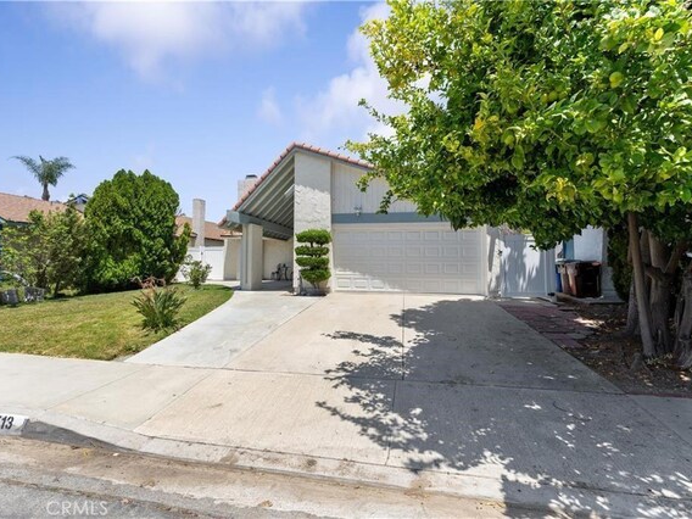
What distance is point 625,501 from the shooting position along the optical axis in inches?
107

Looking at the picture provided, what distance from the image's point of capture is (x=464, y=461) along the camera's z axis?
3181mm

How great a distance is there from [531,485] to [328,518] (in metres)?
1.63

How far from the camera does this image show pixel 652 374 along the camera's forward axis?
515 centimetres

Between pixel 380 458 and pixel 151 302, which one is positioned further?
pixel 151 302

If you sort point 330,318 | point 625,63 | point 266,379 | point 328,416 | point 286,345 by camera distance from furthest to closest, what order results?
point 330,318
point 286,345
point 266,379
point 328,416
point 625,63

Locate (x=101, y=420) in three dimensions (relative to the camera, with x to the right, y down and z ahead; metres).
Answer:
(-2.66, 1.76, 3.85)

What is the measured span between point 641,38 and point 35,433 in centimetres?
638

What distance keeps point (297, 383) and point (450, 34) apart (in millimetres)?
4572

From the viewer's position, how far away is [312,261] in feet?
39.6

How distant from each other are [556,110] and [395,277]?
33.4 ft

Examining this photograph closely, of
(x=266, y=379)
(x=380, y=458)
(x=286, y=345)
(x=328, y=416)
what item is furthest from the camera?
(x=286, y=345)

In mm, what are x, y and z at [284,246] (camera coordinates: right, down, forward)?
(-3833, -789, 22090)

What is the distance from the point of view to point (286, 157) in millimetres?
12776

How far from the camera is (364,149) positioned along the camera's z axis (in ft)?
22.1

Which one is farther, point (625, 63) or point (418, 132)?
point (418, 132)

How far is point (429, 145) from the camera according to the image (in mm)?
4167

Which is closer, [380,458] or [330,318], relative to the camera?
[380,458]

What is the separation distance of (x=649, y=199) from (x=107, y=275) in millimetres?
15647

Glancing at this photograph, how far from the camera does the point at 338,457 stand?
324 cm

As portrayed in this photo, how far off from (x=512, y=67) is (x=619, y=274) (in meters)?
8.33

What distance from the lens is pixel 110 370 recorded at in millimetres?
5454

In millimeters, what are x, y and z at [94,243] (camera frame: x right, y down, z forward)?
(-9248, -602, 12975)
